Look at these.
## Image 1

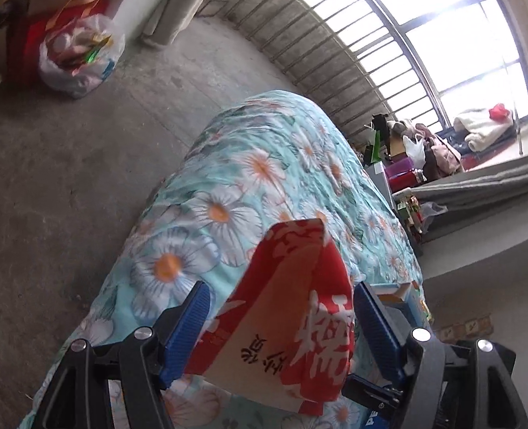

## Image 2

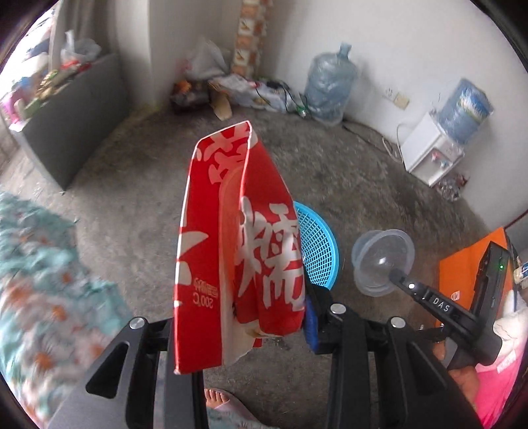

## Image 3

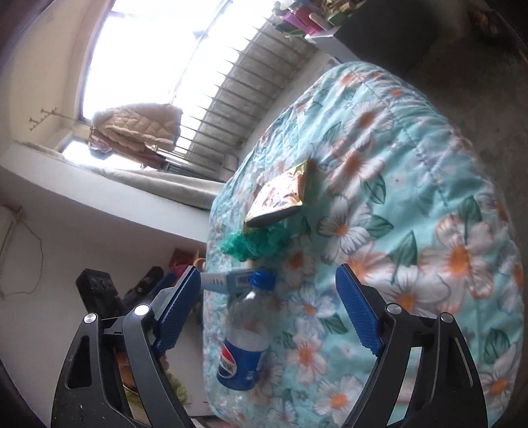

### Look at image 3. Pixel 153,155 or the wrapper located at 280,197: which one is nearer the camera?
The wrapper located at 280,197.

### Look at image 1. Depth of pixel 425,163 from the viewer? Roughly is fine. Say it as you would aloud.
Fifty-six inches.

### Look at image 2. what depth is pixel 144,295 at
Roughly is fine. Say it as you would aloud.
Twenty inches.

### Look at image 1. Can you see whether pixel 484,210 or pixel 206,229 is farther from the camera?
Pixel 484,210.

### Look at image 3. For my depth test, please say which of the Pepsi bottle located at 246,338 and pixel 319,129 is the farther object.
Pixel 319,129.

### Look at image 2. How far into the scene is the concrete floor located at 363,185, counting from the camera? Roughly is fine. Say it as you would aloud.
Thirty-three inches.

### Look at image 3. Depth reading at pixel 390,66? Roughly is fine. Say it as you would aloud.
Twenty-four inches.

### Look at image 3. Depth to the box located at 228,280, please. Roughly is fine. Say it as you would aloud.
Ten inches.

